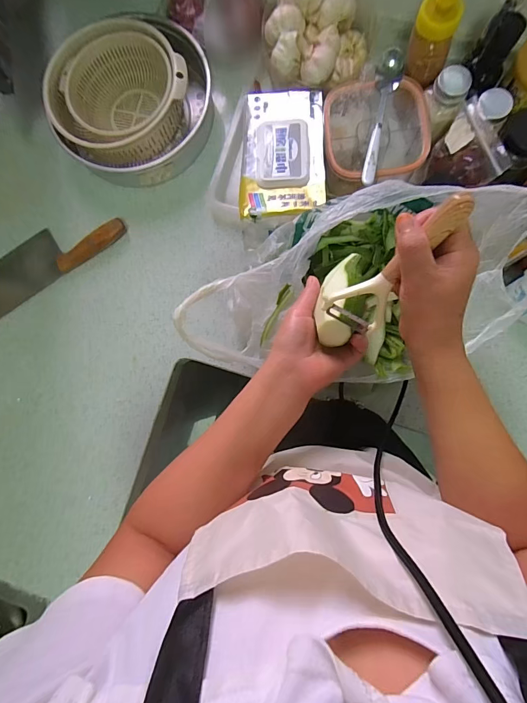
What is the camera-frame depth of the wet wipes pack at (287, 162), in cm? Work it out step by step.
Opposite edges: (281, 90), (281, 216)
True size across the line of sight ~ 17.4 cm
Size in the image = 216 - 90 = 126 px
Focal length ~ 370 px
Depth = focal length * true size / size in the image = 370 * 17.4 / 126 = 51.1 cm
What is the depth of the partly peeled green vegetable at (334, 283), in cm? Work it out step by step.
Opposite edges: (341, 261), (340, 347)
True size across the line of sight ~ 8.7 cm
Size in the image = sqrt((341 - 340)**2 + (347 - 261)**2) = 86 px
Depth = focal length * true size / size in the image = 370 * 8.7 / 86 = 37.4 cm
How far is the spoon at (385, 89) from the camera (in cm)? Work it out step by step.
Opposite edges: (394, 48), (366, 187)
True size across the line of sight ~ 18.6 cm
Size in the image = sqrt((394 - 366)**2 + (187 - 48)**2) = 142 px
Depth = focal length * true size / size in the image = 370 * 18.6 / 142 = 48.5 cm
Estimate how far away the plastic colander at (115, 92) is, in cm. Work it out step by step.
Opposite edges: (118, 17), (118, 167)
True size across the line of sight ~ 23.5 cm
Size in the image = 167 - 17 = 150 px
Depth = focal length * true size / size in the image = 370 * 23.5 / 150 = 58.0 cm
